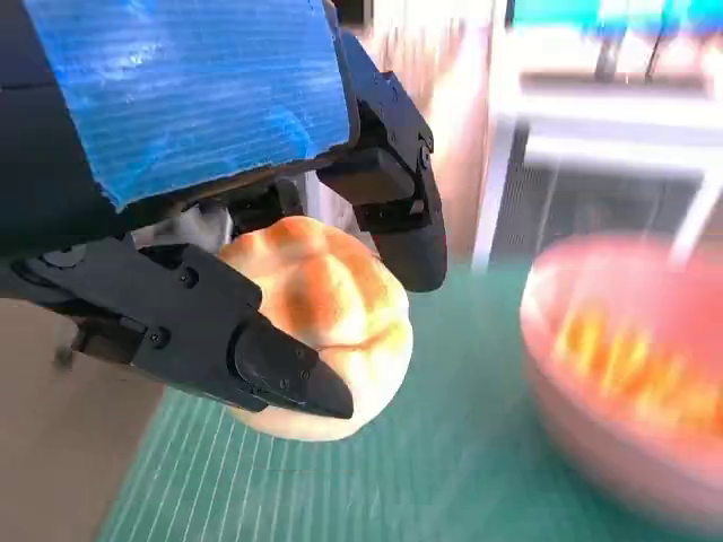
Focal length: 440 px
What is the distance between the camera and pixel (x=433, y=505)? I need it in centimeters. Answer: 26.6 cm
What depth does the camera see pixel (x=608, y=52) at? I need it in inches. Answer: 39.8 in
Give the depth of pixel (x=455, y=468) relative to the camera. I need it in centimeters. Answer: 28.8 cm
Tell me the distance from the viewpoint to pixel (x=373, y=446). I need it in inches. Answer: 11.8 in
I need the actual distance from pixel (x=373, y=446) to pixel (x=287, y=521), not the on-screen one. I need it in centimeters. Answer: 7.3 cm
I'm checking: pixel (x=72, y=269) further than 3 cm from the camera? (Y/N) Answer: Y
